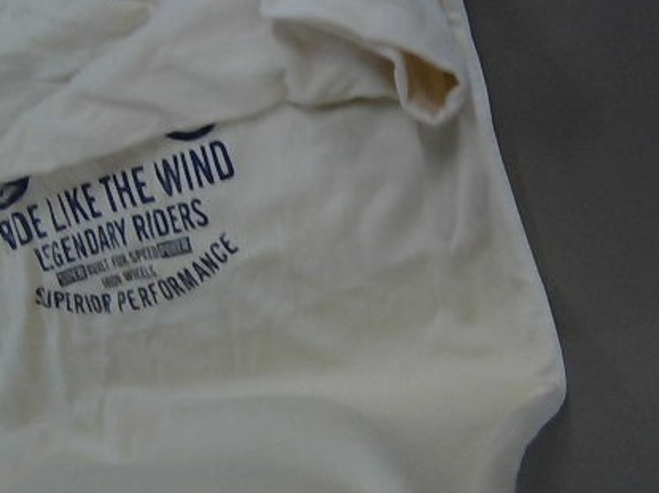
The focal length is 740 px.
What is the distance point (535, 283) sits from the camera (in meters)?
0.261

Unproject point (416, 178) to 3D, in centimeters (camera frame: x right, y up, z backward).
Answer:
(3.2, 2.5, -27.2)

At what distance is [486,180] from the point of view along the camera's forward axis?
25.9cm

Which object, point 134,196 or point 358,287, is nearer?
point 358,287

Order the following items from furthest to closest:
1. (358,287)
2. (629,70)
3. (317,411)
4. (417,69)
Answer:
(317,411) > (358,287) > (417,69) > (629,70)

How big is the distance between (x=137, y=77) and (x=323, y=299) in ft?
0.408

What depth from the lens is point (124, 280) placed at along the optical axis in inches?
13.94

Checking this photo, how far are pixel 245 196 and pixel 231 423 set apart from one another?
10.7cm

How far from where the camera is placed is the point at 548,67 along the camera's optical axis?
24.0 cm

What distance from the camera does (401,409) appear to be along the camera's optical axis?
0.297 metres

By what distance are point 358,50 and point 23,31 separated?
0.169 metres

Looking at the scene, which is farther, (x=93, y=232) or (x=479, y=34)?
(x=93, y=232)

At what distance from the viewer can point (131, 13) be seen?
1.020 ft

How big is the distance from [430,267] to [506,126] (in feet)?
0.201

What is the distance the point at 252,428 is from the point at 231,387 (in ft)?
0.068

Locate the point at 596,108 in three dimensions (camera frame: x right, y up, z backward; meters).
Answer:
(0.088, 0.046, -0.237)

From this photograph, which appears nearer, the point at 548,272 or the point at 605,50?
the point at 605,50

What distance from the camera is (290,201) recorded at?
0.985 feet

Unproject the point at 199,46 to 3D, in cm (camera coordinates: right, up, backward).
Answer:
(-5.3, 8.1, -30.0)

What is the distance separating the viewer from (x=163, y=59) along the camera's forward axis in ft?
1.017

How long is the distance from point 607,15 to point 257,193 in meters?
0.152

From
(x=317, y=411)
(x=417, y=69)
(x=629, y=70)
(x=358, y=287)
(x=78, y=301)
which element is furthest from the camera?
(x=78, y=301)

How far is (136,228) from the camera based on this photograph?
0.342 m
